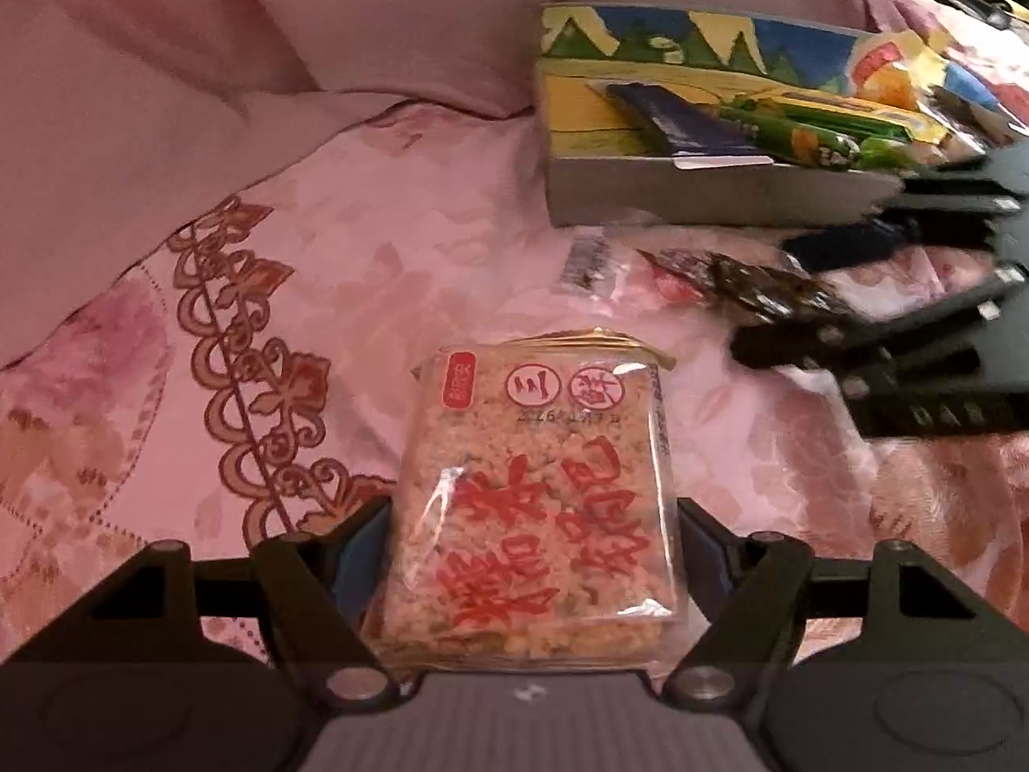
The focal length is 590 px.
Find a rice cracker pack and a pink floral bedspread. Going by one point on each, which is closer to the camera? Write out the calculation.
Rice cracker pack: at (528, 500), depth ~ 14.1 cm
Pink floral bedspread: at (128, 372), depth ~ 18.6 cm
Comparison: 14.1 < 18.6
Closer to the camera: rice cracker pack
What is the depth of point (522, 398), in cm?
16.3
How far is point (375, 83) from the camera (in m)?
0.333
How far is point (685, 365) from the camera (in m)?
0.208
